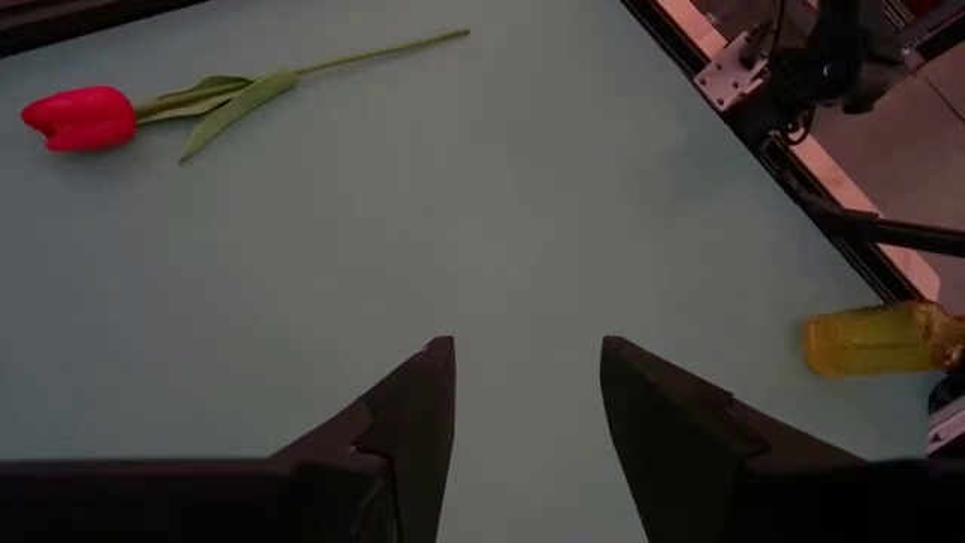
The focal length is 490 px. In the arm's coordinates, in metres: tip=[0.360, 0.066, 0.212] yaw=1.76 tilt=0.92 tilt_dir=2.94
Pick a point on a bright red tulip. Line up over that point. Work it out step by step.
Bright red tulip: pixel (85, 119)
Spot straight below the gripper: (338, 462)
Error right in the picture ≈ -0.164 m
Error up in the picture ≈ 0.163 m
Picture right, in the arm's axes = (cos(yaw), sin(yaw)) = (cos(1.76), sin(1.76)) = (-0.188, 0.982)
Picture up, in the arm's axes = (-sin(yaw), cos(yaw)) = (-0.982, -0.188)
Move = error right × picture right + error up × picture up = -0.164 × (-0.188, 0.982) + 0.163 × (-0.982, -0.188) = (-0.129, -0.192) m
Goal = tip + move = (0.360, 0.066) + (-0.129, -0.192) = (0.231, -0.126) m
Distance to move = √((-0.129)² + (-0.192)²) = 0.231 m
Lined up to begin with (within 0.02 m)? 0.231 ≥ 0.02, so no
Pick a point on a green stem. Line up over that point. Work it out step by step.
Green stem: pixel (460, 32)
Spot straight below the gripper: (338, 462)
Error right in the picture ≈ 0.053 m
Error up in the picture ≈ 0.368 m
Picture right, in the arm's axes = (cos(yaw), sin(yaw)) = (cos(1.76), sin(1.76)) = (-0.188, 0.982)
Picture up, in the arm's axes = (-sin(yaw), cos(yaw)) = (-0.982, -0.188)
Move = error right × picture right + error up × picture up = 0.053 × (-0.188, 0.982) + 0.368 × (-0.982, -0.188) = (-0.371, -0.017) m
Goal = tip + move = (0.360, 0.066) + (-0.371, -0.017) = (-0.011, 0.049) m
Distance to move = √((-0.371)² + (-0.017)²) = 0.371 m
Lined up to begin with (within 0.02 m)? 0.371 ≥ 0.02, so no
